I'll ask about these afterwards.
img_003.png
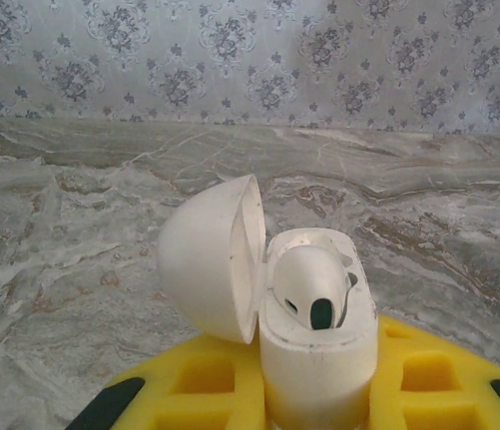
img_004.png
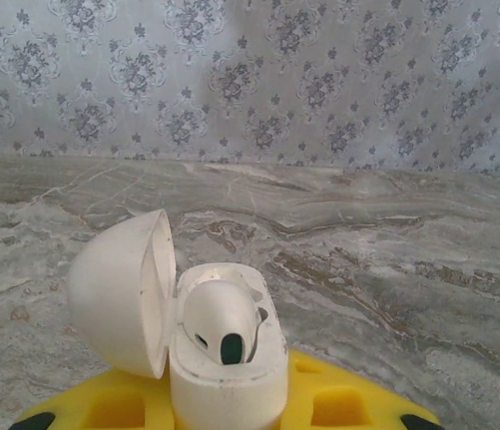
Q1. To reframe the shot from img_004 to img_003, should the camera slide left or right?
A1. left

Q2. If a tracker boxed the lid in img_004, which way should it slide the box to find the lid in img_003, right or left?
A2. right

